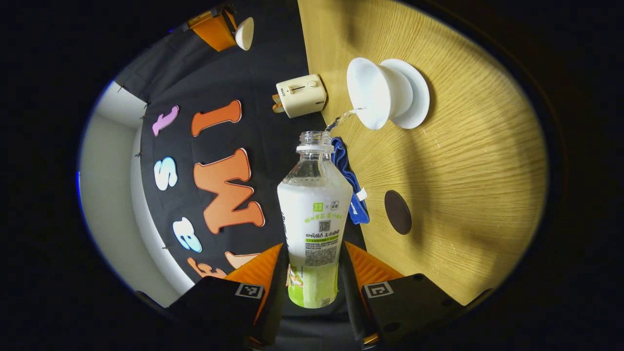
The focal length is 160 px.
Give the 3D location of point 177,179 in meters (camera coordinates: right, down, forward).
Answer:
(-0.716, 0.009, 0.605)

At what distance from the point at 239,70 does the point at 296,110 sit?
0.501 meters

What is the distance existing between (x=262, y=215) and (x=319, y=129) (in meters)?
0.466

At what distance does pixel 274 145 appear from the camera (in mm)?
619

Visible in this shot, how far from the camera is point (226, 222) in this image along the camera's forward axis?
1.904 ft

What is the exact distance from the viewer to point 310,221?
9.7 centimetres

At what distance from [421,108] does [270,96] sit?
67.6cm

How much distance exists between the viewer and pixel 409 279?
0.060m

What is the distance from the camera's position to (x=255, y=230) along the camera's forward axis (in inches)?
22.86

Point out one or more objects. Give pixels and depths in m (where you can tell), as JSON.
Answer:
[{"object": "cup", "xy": [375, 92]}, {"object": "bottle", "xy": [314, 220], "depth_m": 0.096}]

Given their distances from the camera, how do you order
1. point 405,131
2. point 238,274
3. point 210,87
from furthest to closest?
point 210,87
point 405,131
point 238,274

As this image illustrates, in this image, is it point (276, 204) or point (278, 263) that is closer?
point (278, 263)

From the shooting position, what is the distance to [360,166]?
40.4 cm

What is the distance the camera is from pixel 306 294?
0.110 m

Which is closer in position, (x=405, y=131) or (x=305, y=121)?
(x=405, y=131)

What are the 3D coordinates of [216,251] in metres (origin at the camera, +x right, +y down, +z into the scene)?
(-0.483, 0.421, 0.599)

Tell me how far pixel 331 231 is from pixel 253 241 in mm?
607

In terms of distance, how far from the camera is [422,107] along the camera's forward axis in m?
0.108
